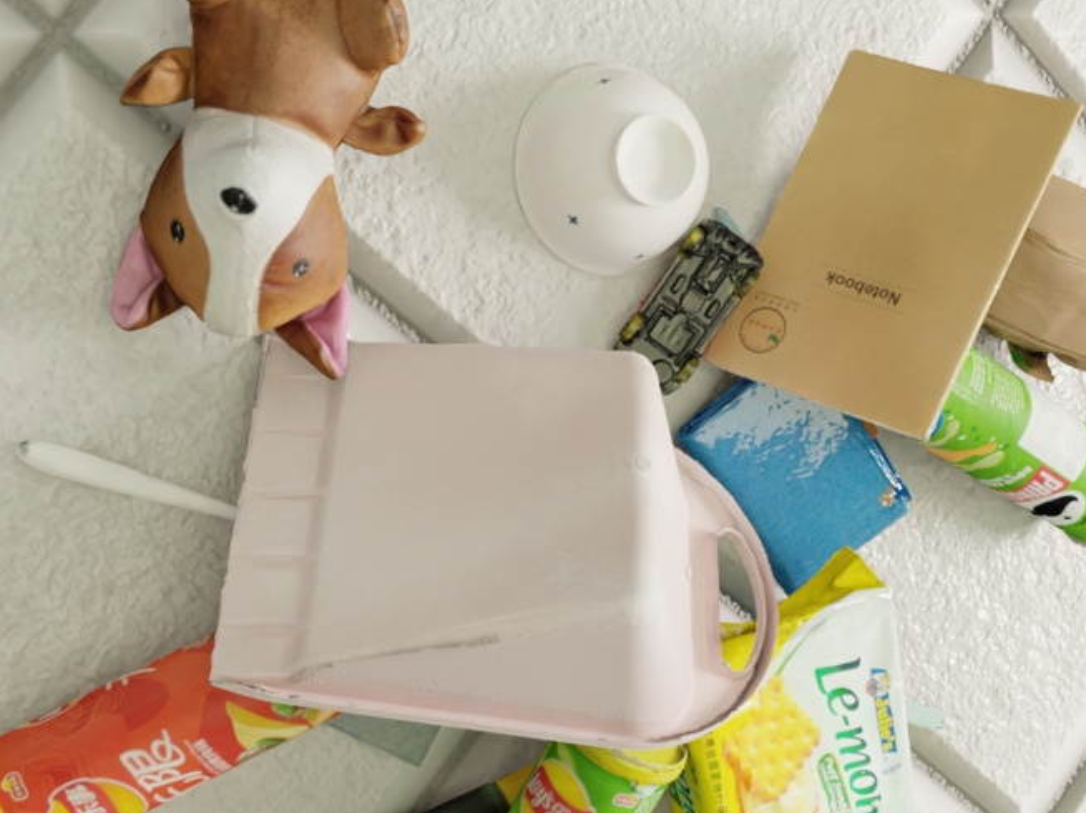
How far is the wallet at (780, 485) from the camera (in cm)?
93.4
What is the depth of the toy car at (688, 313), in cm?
88.8
